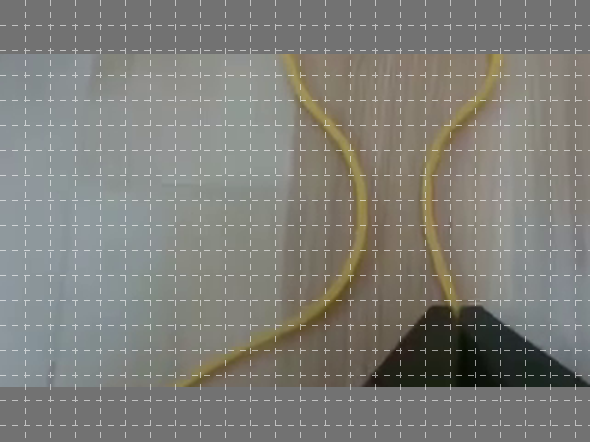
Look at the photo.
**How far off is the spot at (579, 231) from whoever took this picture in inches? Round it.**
4 in.

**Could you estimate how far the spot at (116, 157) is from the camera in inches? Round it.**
5 in.

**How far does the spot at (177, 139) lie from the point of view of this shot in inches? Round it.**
5 in.

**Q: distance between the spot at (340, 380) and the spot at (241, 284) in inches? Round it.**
1 in.

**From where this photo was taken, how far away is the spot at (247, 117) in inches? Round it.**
4 in.

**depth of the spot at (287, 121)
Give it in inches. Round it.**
4 in.

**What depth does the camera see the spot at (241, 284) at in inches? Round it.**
4 in.

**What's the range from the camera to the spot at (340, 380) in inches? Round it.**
4 in.

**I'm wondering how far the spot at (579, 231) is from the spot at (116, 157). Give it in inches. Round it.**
3 in.

